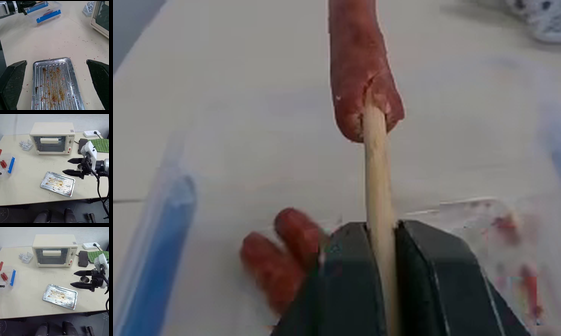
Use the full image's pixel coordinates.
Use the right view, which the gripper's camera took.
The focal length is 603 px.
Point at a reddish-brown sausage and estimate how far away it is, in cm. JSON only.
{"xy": [356, 49], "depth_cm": 13.4}
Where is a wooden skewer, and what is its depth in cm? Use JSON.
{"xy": [376, 182], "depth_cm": 10.2}
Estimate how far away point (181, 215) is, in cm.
28.5
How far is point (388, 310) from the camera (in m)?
0.079
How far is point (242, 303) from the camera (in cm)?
24.3
